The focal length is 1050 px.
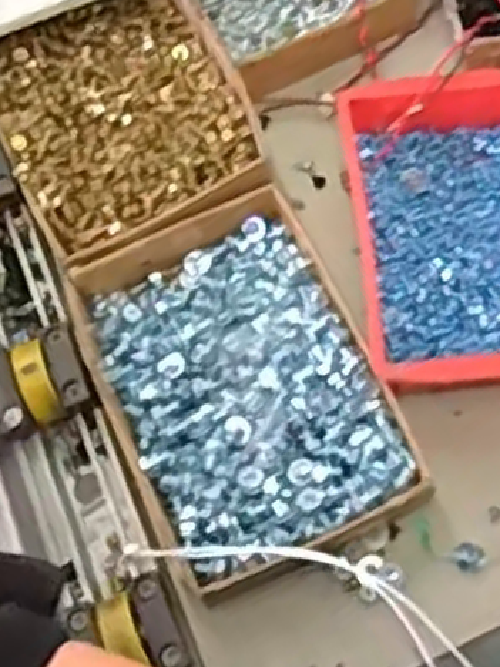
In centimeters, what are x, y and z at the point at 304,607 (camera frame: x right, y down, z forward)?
(3.1, 15.1, 59.5)

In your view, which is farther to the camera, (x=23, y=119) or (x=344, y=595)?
(x=23, y=119)

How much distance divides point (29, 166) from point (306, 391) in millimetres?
232

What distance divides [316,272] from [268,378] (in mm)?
73

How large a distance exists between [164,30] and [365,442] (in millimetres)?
331

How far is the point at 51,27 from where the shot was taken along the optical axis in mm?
746

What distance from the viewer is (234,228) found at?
26.66 inches

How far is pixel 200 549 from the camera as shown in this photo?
577 millimetres

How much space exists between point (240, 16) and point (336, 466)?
33.8 cm

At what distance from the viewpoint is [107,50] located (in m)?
0.734

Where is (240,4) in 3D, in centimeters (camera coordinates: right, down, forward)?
(-0.7, -23.6, 74.7)

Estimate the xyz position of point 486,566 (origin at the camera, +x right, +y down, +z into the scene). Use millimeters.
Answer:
(135, 132, 599)

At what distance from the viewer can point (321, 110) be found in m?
0.710

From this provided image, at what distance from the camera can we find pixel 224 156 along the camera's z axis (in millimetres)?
683

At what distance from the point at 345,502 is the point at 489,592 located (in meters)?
0.098

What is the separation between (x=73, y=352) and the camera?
640 millimetres

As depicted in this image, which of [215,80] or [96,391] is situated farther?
[215,80]

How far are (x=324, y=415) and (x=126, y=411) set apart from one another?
0.379 feet

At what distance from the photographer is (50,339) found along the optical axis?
63.9 centimetres

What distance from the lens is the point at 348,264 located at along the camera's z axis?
2.160 feet

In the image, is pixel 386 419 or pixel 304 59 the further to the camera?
pixel 304 59
